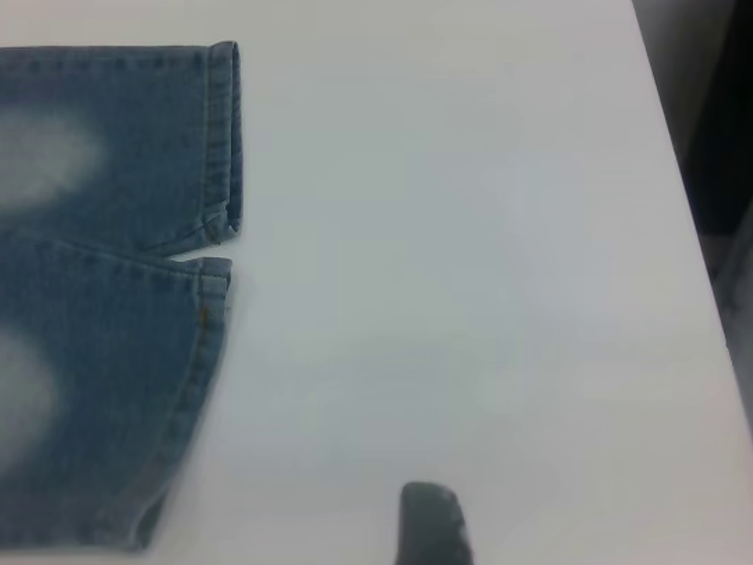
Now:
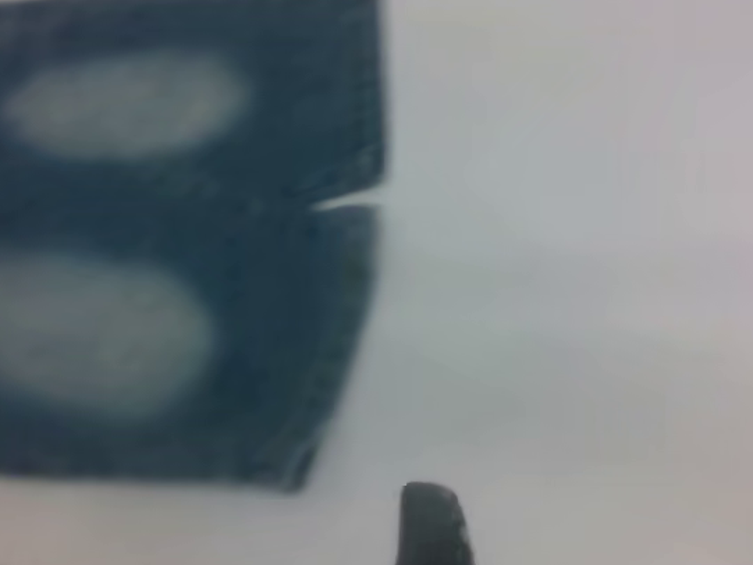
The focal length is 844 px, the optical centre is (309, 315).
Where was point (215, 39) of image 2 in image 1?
[71, 98]
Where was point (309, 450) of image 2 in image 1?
[155, 506]
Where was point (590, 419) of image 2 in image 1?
[433, 463]
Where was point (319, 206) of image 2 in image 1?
[173, 258]
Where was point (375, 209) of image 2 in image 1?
[228, 261]
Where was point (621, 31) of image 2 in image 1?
[459, 98]
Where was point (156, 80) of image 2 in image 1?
[9, 136]
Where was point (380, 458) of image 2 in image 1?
[228, 511]
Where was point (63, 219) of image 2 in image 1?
out of view
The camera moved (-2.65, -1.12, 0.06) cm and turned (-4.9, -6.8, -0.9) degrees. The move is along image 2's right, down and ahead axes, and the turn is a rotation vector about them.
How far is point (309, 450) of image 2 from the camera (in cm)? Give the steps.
In image 1: (155, 506)
Lens distortion: small
Corrected for the turn = (155, 506) rotated by (4.9, 6.8, 0.9) degrees = (256, 428)
Disparity in x = 256 - 309 = -53 px
Pixels from centre = 256 - 309 = -53 px
Depth = (focal length * move right - pixels from centre * move ahead) / disparity = (844 * (-2.65) - (-53) * 0.06) / (-53) = (-2236.6 - (-3.18)) / (-53) = -2233.42 / (-53) = 42.1 cm
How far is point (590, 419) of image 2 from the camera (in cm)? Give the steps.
In image 1: (433, 463)
Lens distortion: small
Corrected for the turn = (433, 463) rotated by (4.9, 6.8, 0.9) degrees = (534, 395)
Disparity in x = 534 - 590 = -56 px
Pixels from centre = 534 - 309 = 225 px
Depth = (focal length * move right - pixels from centre * move ahead) / disparity = (844 * (-2.65) - 225 * 0.06) / (-56) = (-2236.6 - 13.5) / (-56) = -2250.1 / (-56) = 40.2 cm
